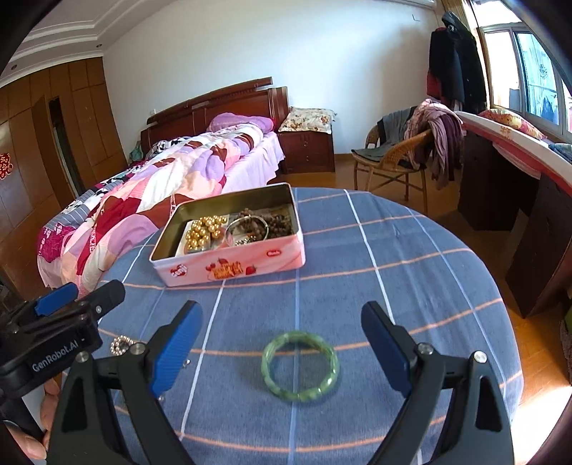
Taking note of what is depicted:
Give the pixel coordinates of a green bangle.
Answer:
(301, 367)

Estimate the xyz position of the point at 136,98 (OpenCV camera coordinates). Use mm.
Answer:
(-2066, -2108, 2145)

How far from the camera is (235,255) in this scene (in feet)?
0.803

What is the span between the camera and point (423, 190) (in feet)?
3.480

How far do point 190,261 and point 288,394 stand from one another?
0.600 feet

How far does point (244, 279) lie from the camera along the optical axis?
0.262 meters

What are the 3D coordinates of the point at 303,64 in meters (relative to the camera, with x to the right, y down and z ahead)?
(0.261, -1.904, 1.730)

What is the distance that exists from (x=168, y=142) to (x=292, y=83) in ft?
4.876

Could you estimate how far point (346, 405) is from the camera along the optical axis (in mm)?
127

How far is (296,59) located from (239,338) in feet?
8.374

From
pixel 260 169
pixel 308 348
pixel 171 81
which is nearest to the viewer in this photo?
pixel 308 348

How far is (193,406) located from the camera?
0.141 meters

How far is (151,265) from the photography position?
0.308m

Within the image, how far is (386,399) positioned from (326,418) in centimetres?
4.8

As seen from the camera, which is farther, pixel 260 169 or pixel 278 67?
pixel 278 67

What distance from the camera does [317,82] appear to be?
1842mm

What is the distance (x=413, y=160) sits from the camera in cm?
93.7

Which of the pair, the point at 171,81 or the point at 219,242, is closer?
the point at 219,242
